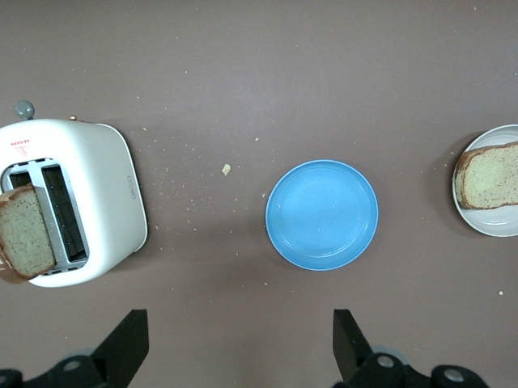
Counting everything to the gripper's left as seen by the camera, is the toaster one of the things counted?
yes
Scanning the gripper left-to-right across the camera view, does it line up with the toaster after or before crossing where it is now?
before
